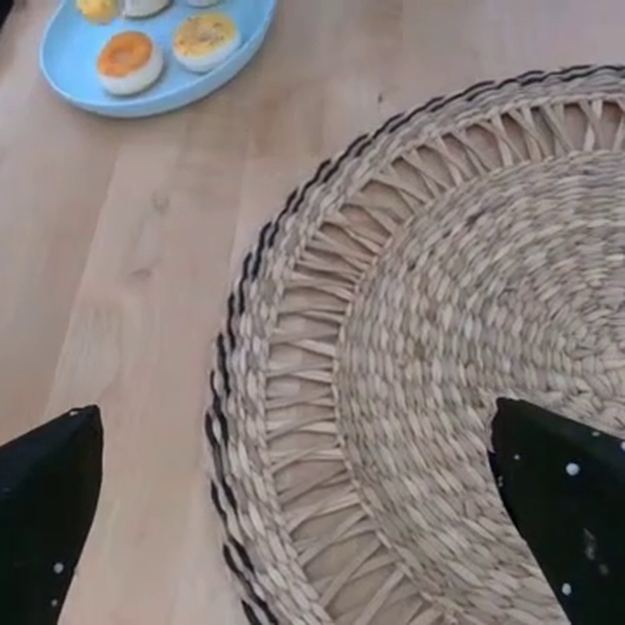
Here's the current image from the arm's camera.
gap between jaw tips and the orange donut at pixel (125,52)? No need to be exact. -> Close to 15 inches.
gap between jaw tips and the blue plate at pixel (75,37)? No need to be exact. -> Close to 17 inches.
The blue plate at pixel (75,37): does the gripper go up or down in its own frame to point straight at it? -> Move the gripper up.
